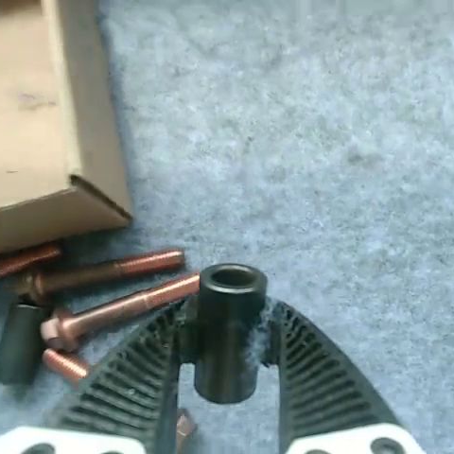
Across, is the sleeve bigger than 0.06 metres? nope
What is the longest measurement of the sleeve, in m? 0.038
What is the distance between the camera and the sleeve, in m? 0.113
